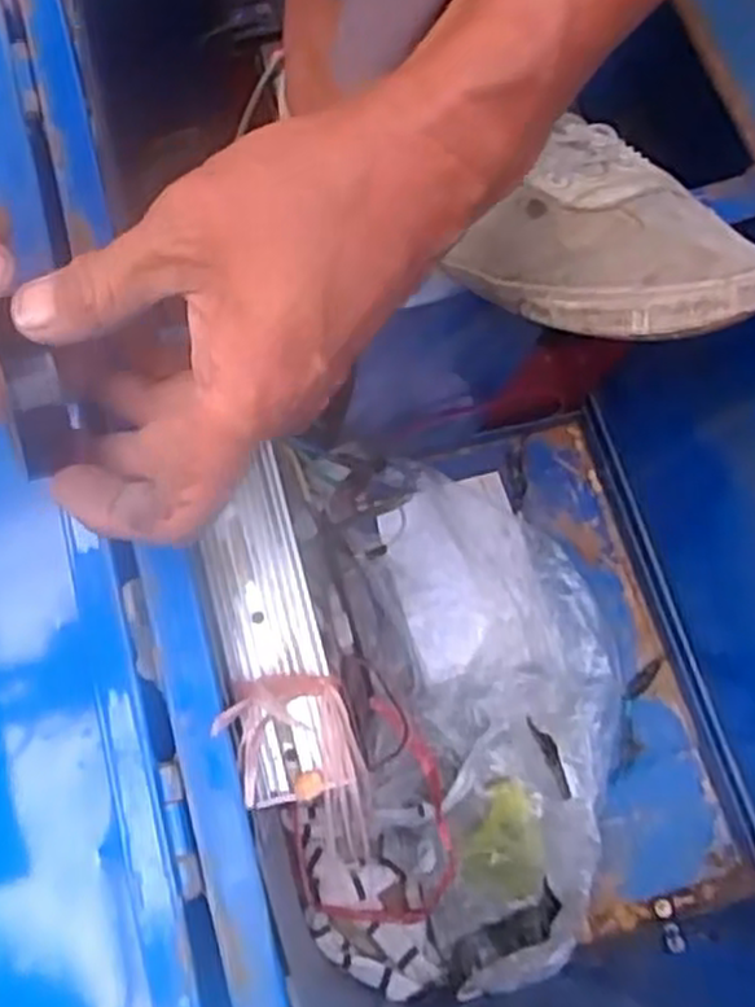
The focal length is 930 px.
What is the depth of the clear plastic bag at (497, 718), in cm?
57.8
